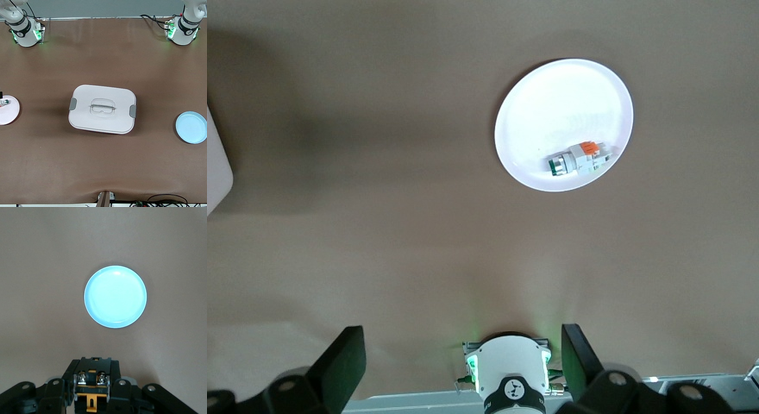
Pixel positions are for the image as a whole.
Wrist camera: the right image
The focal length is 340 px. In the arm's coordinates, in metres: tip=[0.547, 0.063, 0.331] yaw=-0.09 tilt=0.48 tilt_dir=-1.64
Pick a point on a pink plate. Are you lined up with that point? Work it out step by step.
Pink plate: pixel (552, 104)
Spot straight below the gripper: (470, 111)
Error right in the image ≈ 0.109 m
Error up in the image ≈ 0.010 m
Image right, in the arm's axes = (cos(yaw), sin(yaw)) = (cos(-0.09), sin(-0.09)) = (0.996, -0.090)
Image up, in the arm's axes = (-sin(yaw), cos(yaw)) = (0.090, 0.996)
Move = error right × image right + error up × image up = 0.109 × (0.996, -0.090) + 0.010 × (0.090, 0.996) = (0.109, 0.000) m
Target = tip + move = (0.547, 0.063) + (0.109, 0.000) = (0.656, 0.063) m
Length of the move = √(0.109² + 0.000²) = 0.109 m
Lined up (within 0.02 m)? 0.109 ≥ 0.02, so no
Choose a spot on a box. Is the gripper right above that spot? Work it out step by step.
Box: pixel (216, 164)
Spot straight below the gripper: (470, 111)
Error right in the image ≈ -0.324 m
Error up in the image ≈ -0.046 m
Image right, in the arm's axes = (cos(yaw), sin(yaw)) = (cos(-0.09), sin(-0.09)) = (0.996, -0.090)
Image up, in the arm's axes = (-sin(yaw), cos(yaw)) = (0.090, 0.996)
Move = error right × image right + error up × image up = -0.324 × (0.996, -0.090) + (-0.046) × (0.090, 0.996) = (-0.327, -0.017) m
Target = tip + move = (0.547, 0.063) + (-0.327, -0.017) = (0.220, 0.046) m
Length of the move = √((-0.327)² + (-0.017)²) = 0.327 m
Lined up (within 0.02 m)? 0.327 ≥ 0.02, so no
